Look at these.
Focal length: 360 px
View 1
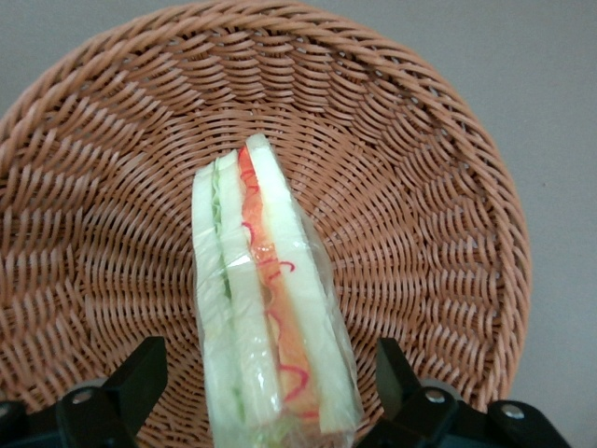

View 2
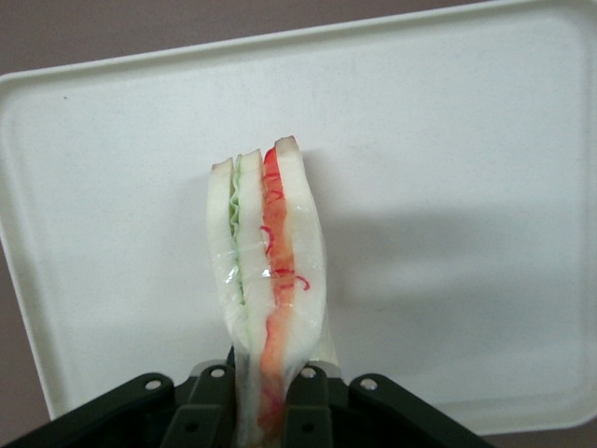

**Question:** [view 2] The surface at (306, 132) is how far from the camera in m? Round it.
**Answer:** 0.22 meters

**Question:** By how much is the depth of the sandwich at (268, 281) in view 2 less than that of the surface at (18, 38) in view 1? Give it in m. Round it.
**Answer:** 0.08 meters

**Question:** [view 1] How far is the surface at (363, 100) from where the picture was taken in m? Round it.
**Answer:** 0.20 meters

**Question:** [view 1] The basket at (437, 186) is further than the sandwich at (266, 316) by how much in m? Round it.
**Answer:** 0.08 meters

